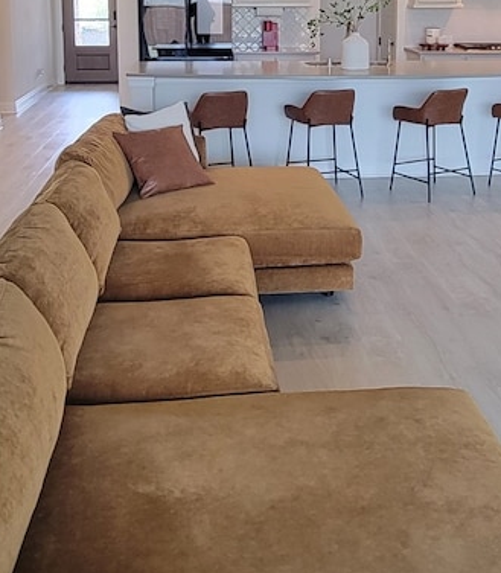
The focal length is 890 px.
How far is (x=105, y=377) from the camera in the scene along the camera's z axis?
245 centimetres

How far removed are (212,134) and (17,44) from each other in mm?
4742

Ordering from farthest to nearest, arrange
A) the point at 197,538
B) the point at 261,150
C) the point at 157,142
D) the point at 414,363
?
the point at 261,150 → the point at 157,142 → the point at 414,363 → the point at 197,538

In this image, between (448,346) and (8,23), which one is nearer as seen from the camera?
(448,346)

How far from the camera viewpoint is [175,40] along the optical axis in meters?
8.46

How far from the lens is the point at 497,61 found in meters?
7.10

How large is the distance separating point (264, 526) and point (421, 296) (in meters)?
2.75

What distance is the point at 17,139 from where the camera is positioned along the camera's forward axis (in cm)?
862

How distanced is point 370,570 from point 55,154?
263 inches

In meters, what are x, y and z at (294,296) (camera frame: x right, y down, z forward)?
(0.22, 0.04, 4.35)

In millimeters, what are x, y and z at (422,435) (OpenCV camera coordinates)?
(397, 338, 2072)

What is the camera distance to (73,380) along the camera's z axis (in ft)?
7.98

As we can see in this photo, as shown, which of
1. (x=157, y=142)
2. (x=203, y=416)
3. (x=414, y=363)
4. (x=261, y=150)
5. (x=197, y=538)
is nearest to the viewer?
(x=197, y=538)

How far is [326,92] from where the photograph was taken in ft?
20.1

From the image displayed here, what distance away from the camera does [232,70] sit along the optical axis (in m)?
6.55

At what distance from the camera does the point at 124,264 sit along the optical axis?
11.1 feet

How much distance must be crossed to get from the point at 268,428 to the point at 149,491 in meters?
0.36

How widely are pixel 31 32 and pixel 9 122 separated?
223cm

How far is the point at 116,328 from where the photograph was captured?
278cm

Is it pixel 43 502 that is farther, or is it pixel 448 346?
pixel 448 346

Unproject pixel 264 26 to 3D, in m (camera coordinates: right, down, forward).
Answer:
(0.14, -2.64, 8.81)

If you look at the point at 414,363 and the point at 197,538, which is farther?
the point at 414,363

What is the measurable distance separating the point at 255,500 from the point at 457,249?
3.54m
